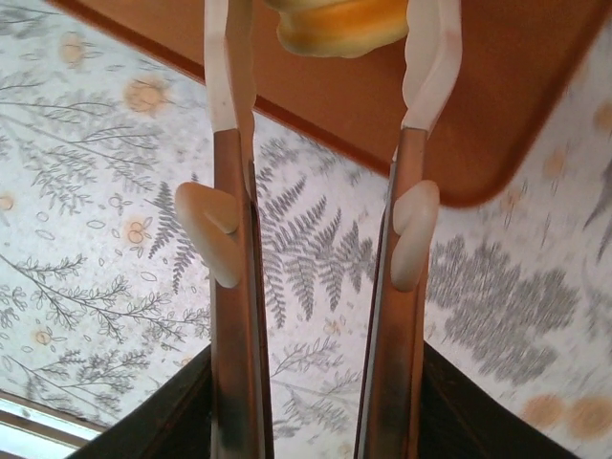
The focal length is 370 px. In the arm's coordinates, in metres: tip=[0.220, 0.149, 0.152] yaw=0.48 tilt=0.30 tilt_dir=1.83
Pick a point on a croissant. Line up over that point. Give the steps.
Croissant: pixel (347, 29)
Spot straight below the gripper: (296, 245)
Offset right in the image ≈ 0.017 m
Offset up in the image ≈ 0.097 m
Image right, in the arm's axes = (cos(yaw), sin(yaw)) = (cos(0.48), sin(0.48)) = (0.887, 0.462)
Image up, in the arm's axes = (-sin(yaw), cos(yaw)) = (-0.462, 0.887)
Move = offset right · image right + offset up · image up = 0.017 · (0.887, 0.462) + 0.097 · (-0.462, 0.887) = (-0.030, 0.094) m
New position = tip + move = (0.220, 0.149) + (-0.030, 0.094) = (0.190, 0.243) m
Distance to move = √((-0.030)² + 0.094²) = 0.099 m
Lined up before moving (within 0.02 m)? 0.099 ≥ 0.02, so no
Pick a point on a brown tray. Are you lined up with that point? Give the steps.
Brown tray: pixel (526, 47)
Spot straight below the gripper: (296, 245)
Offset right in the image ≈ 0.137 m
Offset up in the image ≈ 0.117 m
Image right, in the arm's axes = (cos(yaw), sin(yaw)) = (cos(0.48), sin(0.48)) = (0.887, 0.462)
Image up, in the arm's axes = (-sin(yaw), cos(yaw)) = (-0.462, 0.887)
Move = offset right · image right + offset up · image up = 0.137 · (0.887, 0.462) + 0.117 · (-0.462, 0.887) = (0.067, 0.167) m
New position = tip + move = (0.220, 0.149) + (0.067, 0.167) = (0.287, 0.316) m
Distance to move = √(0.067² + 0.167²) = 0.180 m
Lined up (within 0.02 m)? 0.180 ≥ 0.02, so no
